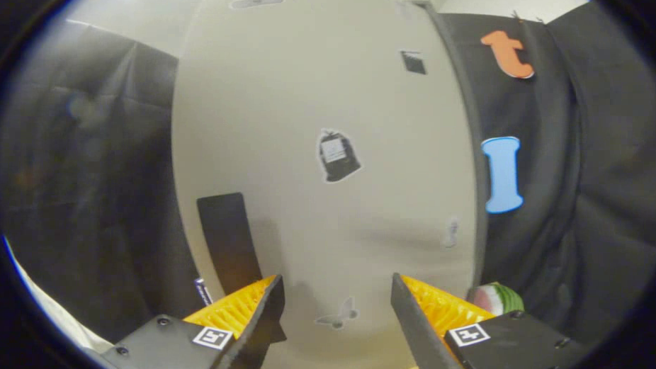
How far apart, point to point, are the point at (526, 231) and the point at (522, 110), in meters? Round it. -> 0.54 meters
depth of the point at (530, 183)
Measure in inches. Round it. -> 25 inches
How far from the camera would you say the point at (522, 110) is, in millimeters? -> 605 millimeters
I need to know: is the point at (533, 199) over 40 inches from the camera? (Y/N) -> N
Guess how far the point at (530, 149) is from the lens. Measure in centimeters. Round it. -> 62 centimeters
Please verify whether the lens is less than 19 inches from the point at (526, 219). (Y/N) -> N
